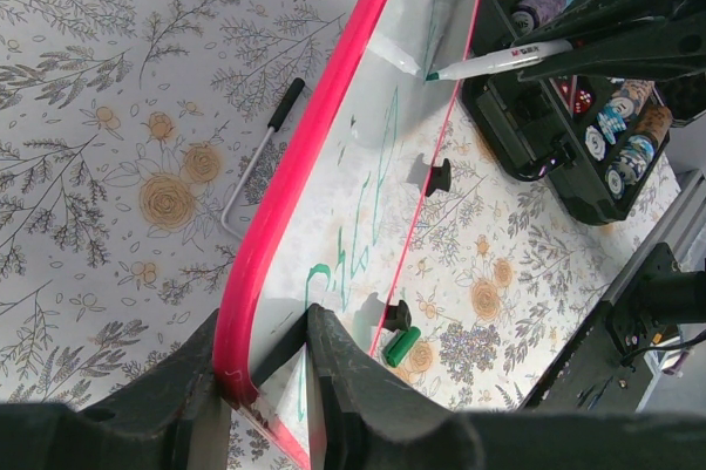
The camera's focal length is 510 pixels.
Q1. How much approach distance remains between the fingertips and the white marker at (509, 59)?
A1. Approximately 159 millimeters.

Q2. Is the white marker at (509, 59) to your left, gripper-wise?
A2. no

